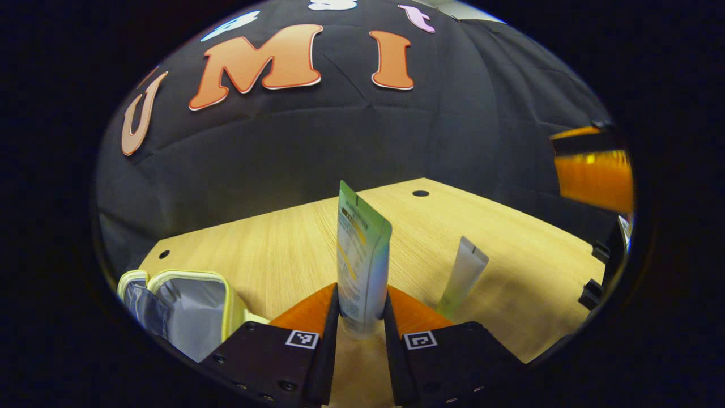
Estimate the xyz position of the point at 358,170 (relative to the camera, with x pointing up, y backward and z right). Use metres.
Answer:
(0.135, -0.581, -0.010)

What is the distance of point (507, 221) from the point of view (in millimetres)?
355

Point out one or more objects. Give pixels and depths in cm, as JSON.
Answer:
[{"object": "table", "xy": [510, 255], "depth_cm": 24.9}, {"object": "upright tube", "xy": [361, 260], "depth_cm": 9.0}]

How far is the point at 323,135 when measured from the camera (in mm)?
484

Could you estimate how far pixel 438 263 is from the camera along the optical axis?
0.27 m

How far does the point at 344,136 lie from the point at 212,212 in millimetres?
511

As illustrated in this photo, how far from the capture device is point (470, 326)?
60 mm

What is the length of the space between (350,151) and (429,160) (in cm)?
34.3

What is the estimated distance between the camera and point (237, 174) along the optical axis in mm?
429

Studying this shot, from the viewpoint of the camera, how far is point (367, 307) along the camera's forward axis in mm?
96

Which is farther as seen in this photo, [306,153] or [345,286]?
[306,153]

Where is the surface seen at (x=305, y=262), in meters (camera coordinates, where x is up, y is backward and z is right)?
(-0.115, -0.306, -0.103)

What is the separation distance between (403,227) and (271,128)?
0.45 metres

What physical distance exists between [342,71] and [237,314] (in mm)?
643

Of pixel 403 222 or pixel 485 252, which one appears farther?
pixel 403 222

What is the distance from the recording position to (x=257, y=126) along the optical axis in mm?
387

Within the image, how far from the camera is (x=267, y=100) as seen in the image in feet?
1.16

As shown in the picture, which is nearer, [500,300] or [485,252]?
[500,300]
